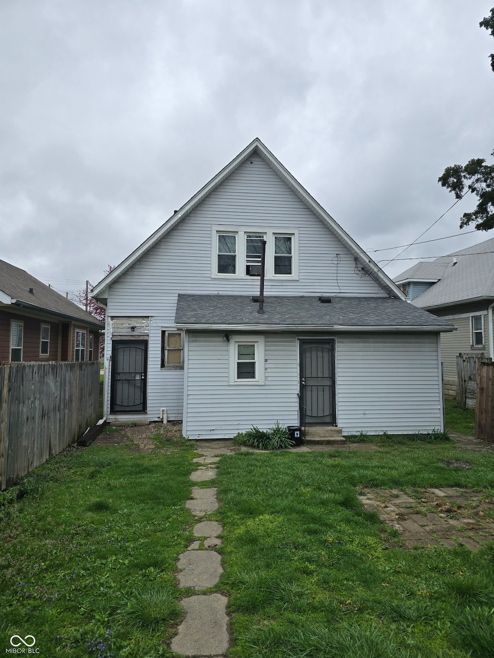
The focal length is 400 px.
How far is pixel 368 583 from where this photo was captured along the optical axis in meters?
3.32

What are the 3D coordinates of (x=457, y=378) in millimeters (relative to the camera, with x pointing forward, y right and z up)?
(16770, 8775, -2046)

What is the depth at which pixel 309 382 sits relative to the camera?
1074cm

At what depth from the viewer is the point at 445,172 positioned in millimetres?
15240

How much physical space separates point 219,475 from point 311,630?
4.20 meters

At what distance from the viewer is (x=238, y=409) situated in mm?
10352

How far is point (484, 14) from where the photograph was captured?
1398 cm

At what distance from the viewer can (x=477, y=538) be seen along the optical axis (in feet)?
14.1

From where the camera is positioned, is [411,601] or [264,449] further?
[264,449]

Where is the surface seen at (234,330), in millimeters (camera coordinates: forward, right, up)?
(10109, -323, -33)

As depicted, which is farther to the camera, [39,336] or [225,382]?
[39,336]

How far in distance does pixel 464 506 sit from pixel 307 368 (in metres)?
5.74

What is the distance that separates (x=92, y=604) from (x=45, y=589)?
0.50 m

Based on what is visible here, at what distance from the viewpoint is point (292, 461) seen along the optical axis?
300 inches

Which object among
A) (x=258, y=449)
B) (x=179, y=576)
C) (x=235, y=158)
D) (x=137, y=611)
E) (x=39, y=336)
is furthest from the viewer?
(x=39, y=336)

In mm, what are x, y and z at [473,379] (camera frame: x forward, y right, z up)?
(14628, 8256, -1838)

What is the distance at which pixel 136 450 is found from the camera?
903 cm

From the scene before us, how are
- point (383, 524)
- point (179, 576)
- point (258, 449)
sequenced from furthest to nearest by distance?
point (258, 449), point (383, 524), point (179, 576)

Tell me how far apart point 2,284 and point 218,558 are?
461 inches

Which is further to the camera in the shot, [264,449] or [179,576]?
[264,449]

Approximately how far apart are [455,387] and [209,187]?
1328 centimetres

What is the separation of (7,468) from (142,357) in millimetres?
6723

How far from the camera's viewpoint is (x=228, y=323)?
995 centimetres
